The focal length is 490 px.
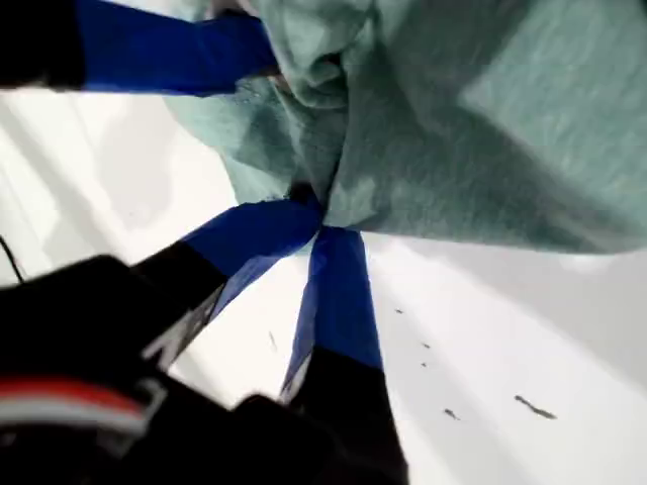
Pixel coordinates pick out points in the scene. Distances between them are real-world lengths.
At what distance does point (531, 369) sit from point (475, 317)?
0.023 meters

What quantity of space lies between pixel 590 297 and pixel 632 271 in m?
0.013

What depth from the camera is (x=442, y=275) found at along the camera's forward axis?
0.511 ft

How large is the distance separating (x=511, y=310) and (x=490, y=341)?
0.051 ft

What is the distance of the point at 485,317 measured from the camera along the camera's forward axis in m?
0.156

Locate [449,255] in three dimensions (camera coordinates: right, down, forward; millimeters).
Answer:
(39, 4, 150)

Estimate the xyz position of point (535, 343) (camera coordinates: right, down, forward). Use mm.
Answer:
(65, 30, 150)

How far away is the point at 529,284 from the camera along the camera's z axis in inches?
5.54

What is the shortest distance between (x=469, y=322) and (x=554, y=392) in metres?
0.033

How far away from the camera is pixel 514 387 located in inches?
6.48

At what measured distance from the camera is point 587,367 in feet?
0.475

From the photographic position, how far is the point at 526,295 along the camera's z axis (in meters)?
0.143

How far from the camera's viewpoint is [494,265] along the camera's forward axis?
0.471 feet

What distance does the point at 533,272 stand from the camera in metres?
0.138

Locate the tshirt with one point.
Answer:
(455,131)
